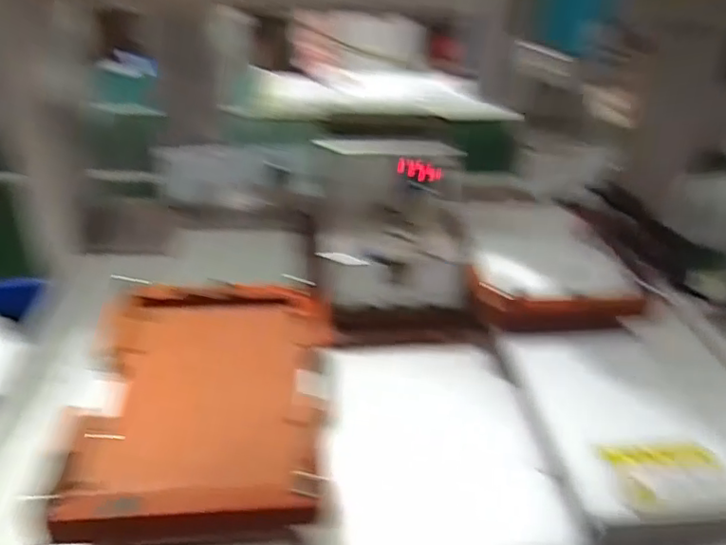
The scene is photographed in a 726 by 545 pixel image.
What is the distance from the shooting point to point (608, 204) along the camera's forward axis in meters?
0.704

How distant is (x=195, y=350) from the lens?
453 millimetres

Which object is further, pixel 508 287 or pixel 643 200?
pixel 643 200

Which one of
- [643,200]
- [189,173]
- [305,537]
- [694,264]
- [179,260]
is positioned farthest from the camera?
[189,173]

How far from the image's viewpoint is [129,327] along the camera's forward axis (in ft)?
1.479

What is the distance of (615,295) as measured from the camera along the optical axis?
0.508m

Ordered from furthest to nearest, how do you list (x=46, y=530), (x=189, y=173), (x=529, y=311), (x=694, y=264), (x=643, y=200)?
(x=189, y=173) > (x=694, y=264) > (x=643, y=200) > (x=529, y=311) > (x=46, y=530)

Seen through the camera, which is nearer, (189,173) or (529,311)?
(529,311)

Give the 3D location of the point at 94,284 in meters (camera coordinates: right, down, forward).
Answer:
(-0.262, 0.012, 0.584)

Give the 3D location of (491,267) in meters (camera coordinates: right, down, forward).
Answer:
(0.115, -0.005, 0.530)

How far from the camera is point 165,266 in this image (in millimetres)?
601

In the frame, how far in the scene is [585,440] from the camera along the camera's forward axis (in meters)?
0.438

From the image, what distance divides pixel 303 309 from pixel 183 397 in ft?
0.399

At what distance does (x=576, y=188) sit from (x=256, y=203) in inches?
20.32

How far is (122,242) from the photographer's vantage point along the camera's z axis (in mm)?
776

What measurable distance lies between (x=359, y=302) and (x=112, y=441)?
9.18 inches

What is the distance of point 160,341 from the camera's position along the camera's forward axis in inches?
17.74

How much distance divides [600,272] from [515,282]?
0.075 m

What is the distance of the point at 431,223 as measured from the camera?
0.570 meters

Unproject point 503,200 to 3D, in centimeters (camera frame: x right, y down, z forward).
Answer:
(15.4, -7.9, 64.7)

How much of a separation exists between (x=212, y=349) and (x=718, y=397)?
413mm

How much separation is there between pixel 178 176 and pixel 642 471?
2.561ft
